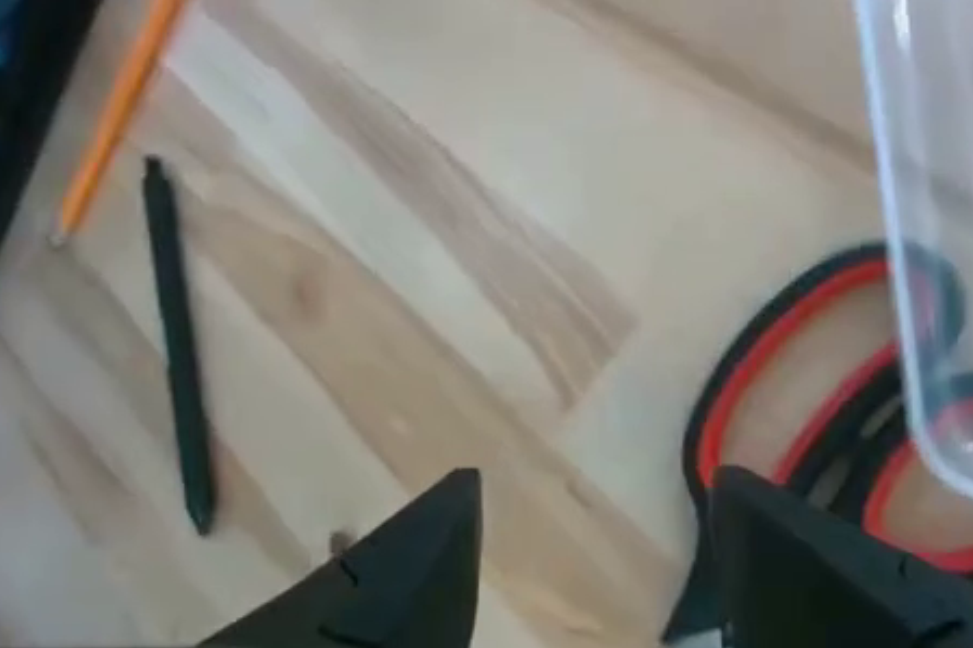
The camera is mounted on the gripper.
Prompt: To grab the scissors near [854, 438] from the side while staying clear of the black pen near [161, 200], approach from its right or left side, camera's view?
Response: Right

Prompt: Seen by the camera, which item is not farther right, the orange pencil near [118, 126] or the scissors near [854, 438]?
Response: The orange pencil

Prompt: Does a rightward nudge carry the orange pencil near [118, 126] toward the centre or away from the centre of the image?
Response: Toward the centre

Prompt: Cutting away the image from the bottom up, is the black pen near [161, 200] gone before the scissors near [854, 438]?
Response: No

